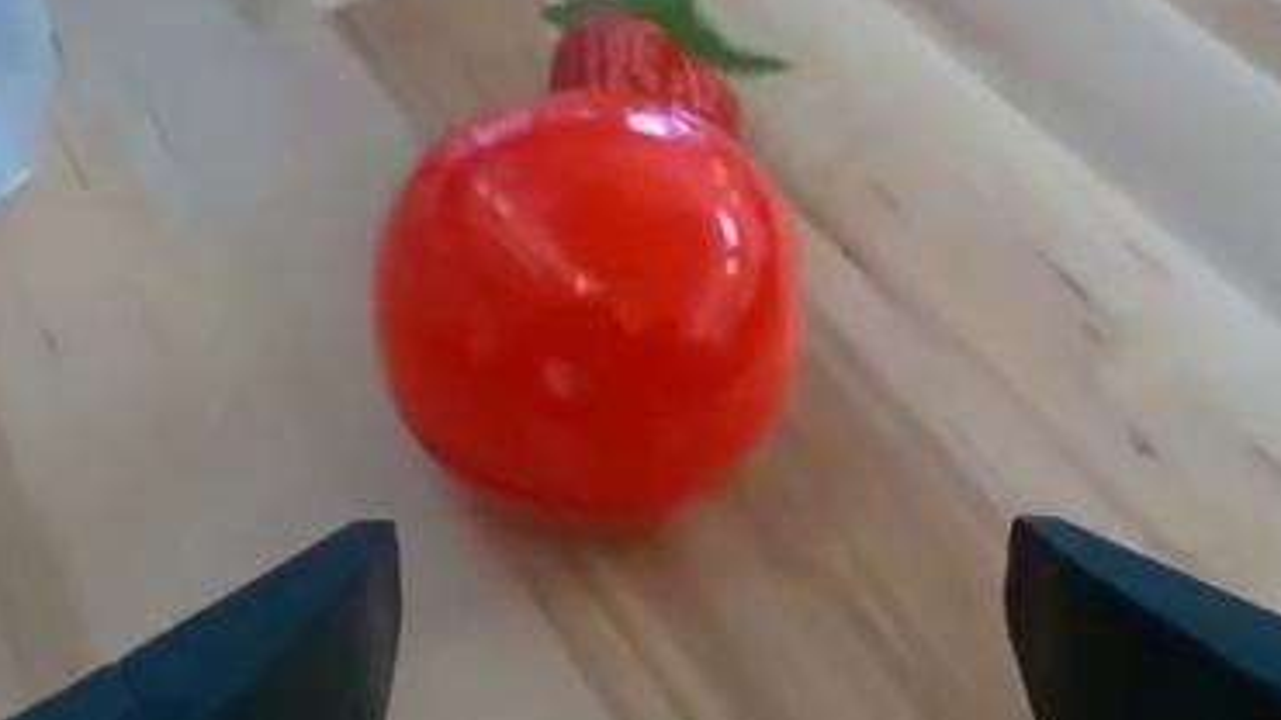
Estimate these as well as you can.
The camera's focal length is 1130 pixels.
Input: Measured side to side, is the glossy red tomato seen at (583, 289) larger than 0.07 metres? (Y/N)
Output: N.
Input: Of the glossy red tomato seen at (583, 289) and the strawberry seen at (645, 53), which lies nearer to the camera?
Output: The glossy red tomato is closer to the camera.
